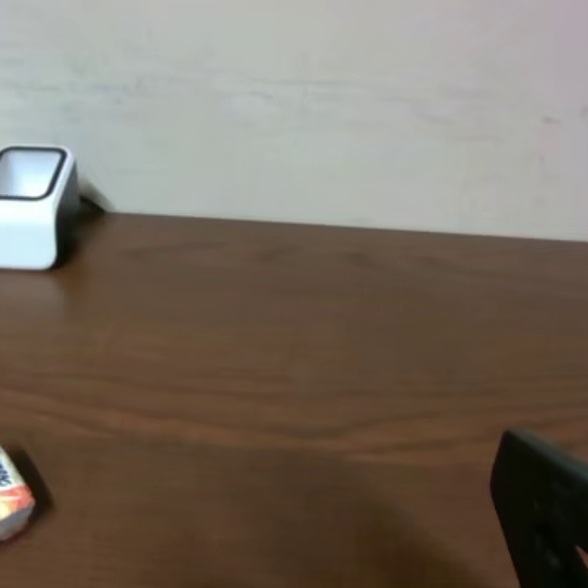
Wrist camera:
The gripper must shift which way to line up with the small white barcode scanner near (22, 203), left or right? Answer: left
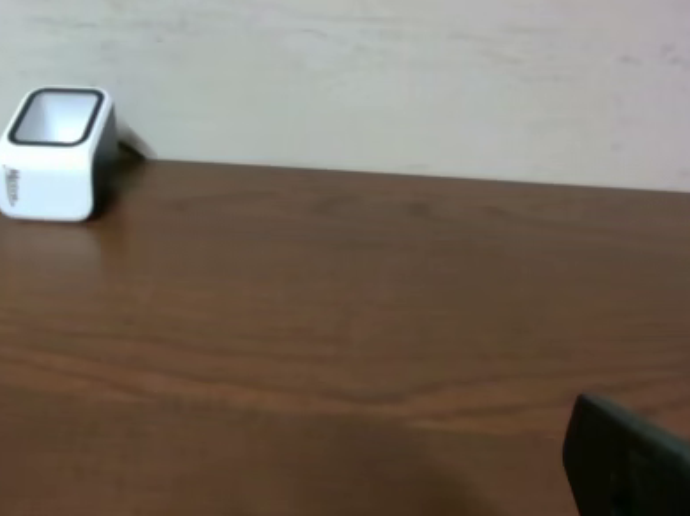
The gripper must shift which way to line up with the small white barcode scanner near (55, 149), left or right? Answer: left
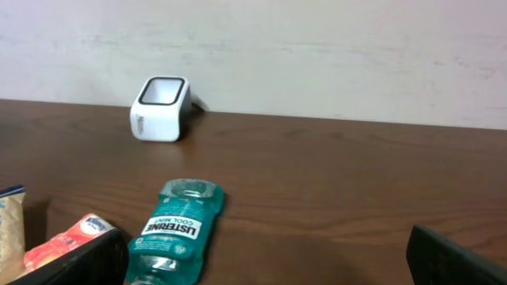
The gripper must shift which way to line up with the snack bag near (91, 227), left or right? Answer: left
